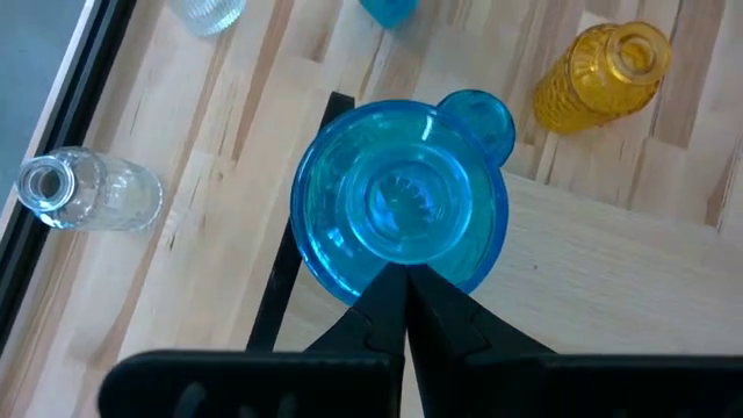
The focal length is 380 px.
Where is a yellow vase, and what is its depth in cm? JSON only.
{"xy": [599, 85], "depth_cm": 26.9}
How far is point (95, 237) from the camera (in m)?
0.334
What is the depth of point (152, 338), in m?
0.329
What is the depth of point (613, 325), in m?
0.197
